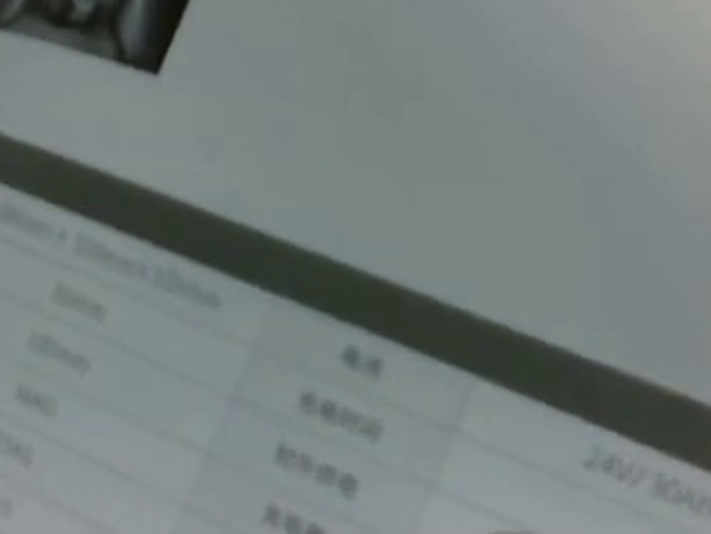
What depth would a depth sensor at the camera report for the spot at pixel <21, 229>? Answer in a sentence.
It's 24 centimetres away.
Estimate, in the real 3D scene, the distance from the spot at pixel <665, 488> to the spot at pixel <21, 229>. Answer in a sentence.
They're about 12 centimetres apart.
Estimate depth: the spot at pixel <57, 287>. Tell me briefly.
23 centimetres from the camera.
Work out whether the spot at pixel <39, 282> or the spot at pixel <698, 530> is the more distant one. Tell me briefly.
Looks like the spot at pixel <39, 282>.
